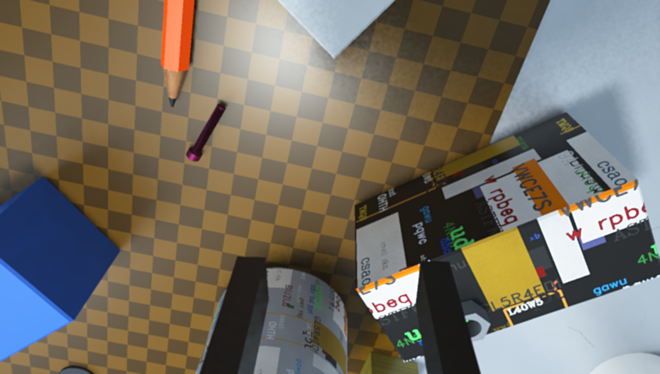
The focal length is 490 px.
Checking: how far is the bolt located at 205,134 from my camera right now? Spell it out. eight inches
From the camera's point of view, is the nut located at 480,322 or the spot at 616,312 farther away? the spot at 616,312
Which is closer to where the photo was taken from, the block located at 46,265 or the box located at 507,231? the box
From the camera's point of view, is the spot at 536,315 or the spot at 159,157 farther away? the spot at 159,157
The spot at 251,30 is how far from the camera? Spell it out. seven inches
Distance, the bolt located at 205,134 to the box located at 507,231? Spell it out. five inches
the camera and the spot at 430,96 less than 14 inches apart? yes
How far away from the viewer does the spot at 14,227 sit? Spell it out. eight inches
